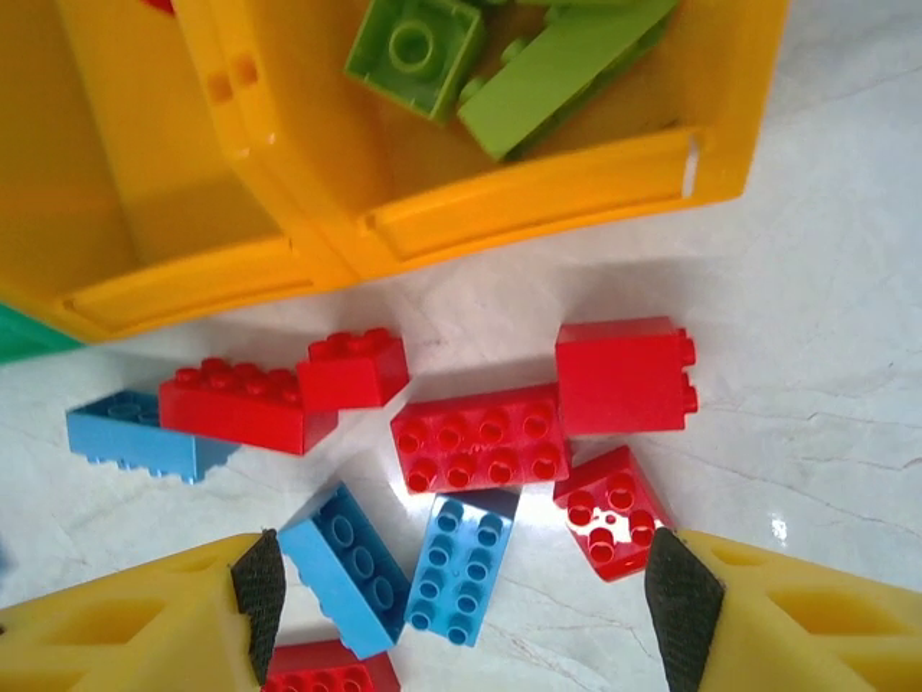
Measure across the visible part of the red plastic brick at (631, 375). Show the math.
Actual size ≈ 3.8 cm
Edges: (559, 380), (684, 372)
Size in pixels = √((684 − 559)² + (380 − 372)²) = 125 px
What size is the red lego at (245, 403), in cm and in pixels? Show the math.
Actual size ≈ 7.0 cm
Edges: (160, 386), (336, 421)
Size in pixels = √((336 − 160)² + (421 − 386)²) = 179 px
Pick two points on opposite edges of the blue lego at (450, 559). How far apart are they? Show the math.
Actual size ≈ 3.0 cm
Edges: (423, 552), (498, 572)
Size in pixels = √((498 − 423)² + (572 − 552)²) = 78 px
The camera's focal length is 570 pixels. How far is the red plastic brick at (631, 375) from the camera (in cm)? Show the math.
Depth = focal length × actual size ÷ size in pixels = 570 × 3.8 ÷ 125 = 17.3 cm
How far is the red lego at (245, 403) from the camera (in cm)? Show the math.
Depth = focal length × actual size ÷ size in pixels = 570 × 7.0 ÷ 179 = 22.3 cm
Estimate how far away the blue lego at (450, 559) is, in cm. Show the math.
Depth = focal length × actual size ÷ size in pixels = 570 × 3.0 ÷ 78 = 21.9 cm
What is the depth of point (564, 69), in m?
0.159
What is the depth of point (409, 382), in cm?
23.1
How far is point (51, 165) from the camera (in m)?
0.214
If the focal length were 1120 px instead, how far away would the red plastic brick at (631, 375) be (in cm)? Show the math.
Depth = focal length × actual size ÷ size in pixels = 1120 × 3.8 ÷ 125 = 34.0 cm
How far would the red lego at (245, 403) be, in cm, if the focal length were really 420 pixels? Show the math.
Depth = focal length × actual size ÷ size in pixels = 420 × 7.0 ÷ 179 = 16.4 cm
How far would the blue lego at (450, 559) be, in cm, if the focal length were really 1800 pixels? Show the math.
Depth = focal length × actual size ÷ size in pixels = 1800 × 3.0 ÷ 78 = 69.2 cm
